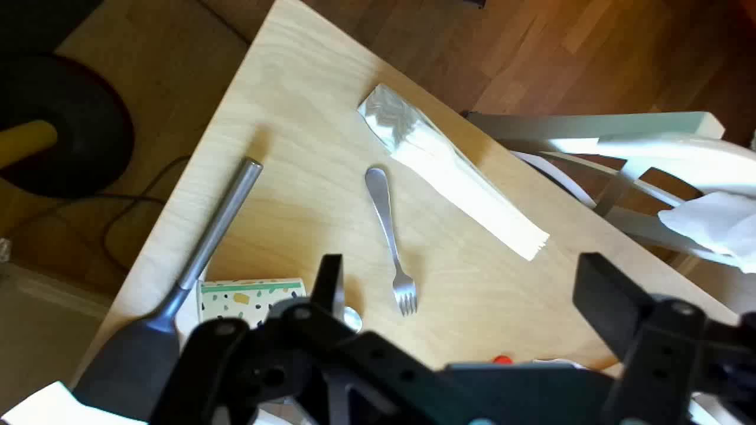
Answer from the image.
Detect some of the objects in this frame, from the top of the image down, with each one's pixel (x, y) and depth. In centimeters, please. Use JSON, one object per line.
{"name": "black round base", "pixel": [94, 146], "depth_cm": 108.0}
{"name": "white chair", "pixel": [688, 147], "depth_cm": 39.5}
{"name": "white cloth", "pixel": [720, 222], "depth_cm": 46.9}
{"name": "metal fork", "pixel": [404, 291], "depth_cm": 54.1}
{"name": "black spatula", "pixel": [128, 375], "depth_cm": 48.9}

